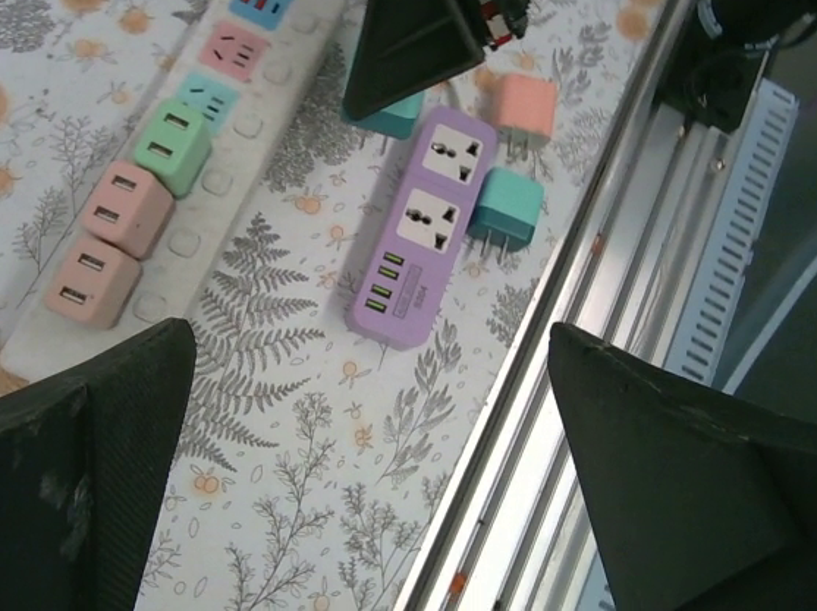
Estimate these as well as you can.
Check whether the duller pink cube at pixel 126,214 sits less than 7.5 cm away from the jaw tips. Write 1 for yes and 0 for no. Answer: 0
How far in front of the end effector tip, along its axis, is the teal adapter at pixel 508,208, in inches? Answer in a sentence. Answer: The approach-axis offset between the TCP and the teal adapter at pixel 508,208 is 7.4 in.
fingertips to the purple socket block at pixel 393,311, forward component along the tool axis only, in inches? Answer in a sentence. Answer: Only counting the approach direction, the purple socket block at pixel 393,311 is forward of the fingertip plane by 4.6 in.
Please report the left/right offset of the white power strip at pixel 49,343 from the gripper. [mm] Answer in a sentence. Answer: The lateral shift required before the jaws line up with the white power strip at pixel 49,343 is 173 mm left.
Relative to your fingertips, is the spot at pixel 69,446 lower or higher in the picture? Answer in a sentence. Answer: In the picture, the spot at pixel 69,446 appears lower than the fingertips.
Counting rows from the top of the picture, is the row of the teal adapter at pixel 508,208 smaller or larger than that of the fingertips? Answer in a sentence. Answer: The row number is smaller for the teal adapter at pixel 508,208.
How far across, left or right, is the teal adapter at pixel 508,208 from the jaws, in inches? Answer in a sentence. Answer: The left-right offset of the teal adapter at pixel 508,208 with respect to the end effector is 3.6 in right.
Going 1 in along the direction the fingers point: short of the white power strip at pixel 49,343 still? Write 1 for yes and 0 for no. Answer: 1
